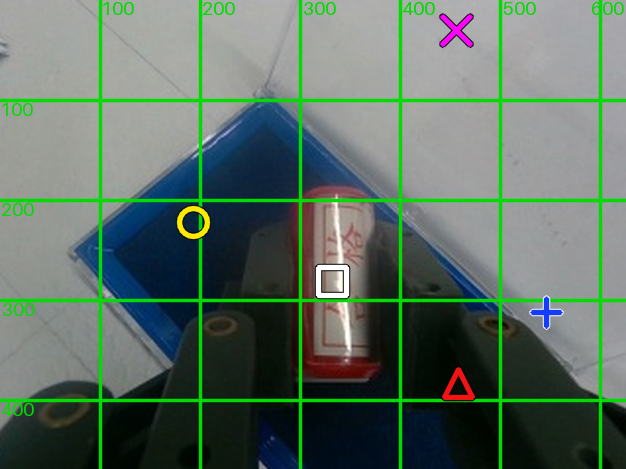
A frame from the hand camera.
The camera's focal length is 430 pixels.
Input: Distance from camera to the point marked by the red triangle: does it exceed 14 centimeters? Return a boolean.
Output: False
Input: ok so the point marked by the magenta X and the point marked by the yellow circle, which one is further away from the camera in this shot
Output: point marked by the magenta X
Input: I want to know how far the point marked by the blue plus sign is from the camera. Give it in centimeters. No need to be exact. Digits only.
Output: 16
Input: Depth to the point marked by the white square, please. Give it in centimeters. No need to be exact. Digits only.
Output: 9
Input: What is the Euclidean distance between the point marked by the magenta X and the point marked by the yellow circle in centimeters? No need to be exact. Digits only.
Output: 14
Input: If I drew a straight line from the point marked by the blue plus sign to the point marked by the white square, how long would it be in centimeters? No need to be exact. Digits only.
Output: 11
